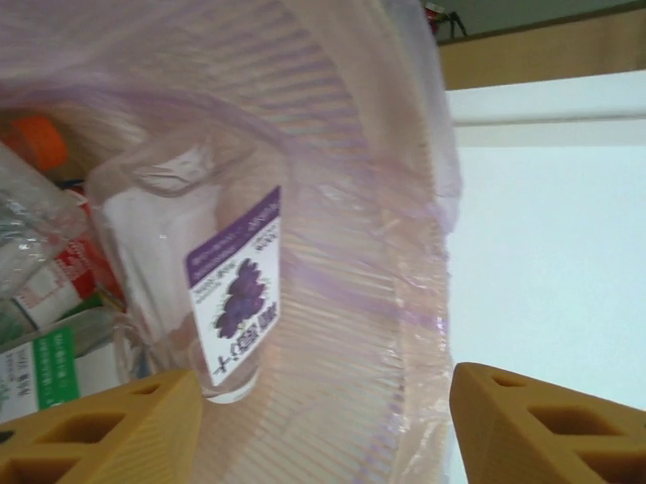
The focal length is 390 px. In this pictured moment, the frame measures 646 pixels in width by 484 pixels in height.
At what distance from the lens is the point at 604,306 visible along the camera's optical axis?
0.424 metres

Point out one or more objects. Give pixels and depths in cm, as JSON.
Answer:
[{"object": "pink liner", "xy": [383, 202], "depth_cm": 14.8}, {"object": "purple label", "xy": [237, 293], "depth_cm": 16.4}]

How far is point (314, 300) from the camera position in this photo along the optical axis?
19.9 centimetres

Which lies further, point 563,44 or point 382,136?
point 563,44

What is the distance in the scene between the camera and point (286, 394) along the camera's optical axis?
23.0 cm

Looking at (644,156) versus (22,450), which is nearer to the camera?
(22,450)

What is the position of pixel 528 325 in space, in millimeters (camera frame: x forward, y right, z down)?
(491, 263, 108)

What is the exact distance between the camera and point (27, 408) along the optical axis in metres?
0.155

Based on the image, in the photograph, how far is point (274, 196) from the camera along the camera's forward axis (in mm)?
157

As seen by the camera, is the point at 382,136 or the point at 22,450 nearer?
the point at 22,450

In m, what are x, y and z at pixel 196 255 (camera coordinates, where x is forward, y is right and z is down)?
(0.132, -0.041, 0.005)

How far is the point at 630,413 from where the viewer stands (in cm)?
6.6

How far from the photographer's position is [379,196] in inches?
5.78

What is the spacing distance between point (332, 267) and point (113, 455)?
0.128 metres

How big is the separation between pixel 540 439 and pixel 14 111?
0.817 feet

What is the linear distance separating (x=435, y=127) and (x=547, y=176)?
0.346 m

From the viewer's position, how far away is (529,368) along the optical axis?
0.517 m

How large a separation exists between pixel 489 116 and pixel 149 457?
44.1cm
